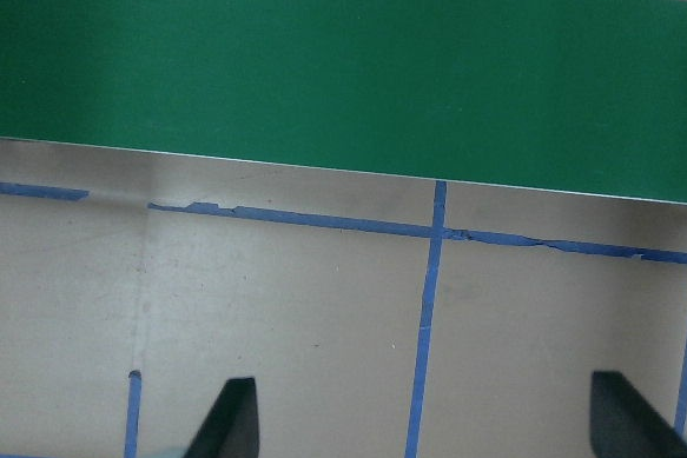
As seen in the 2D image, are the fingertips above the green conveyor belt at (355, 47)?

no

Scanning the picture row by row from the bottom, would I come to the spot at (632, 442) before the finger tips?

yes

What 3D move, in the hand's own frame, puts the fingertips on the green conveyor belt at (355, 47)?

3.0 centimeters to the left / 13.3 centimeters up / 25.7 centimeters forward

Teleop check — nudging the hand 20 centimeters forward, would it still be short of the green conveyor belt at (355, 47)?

yes

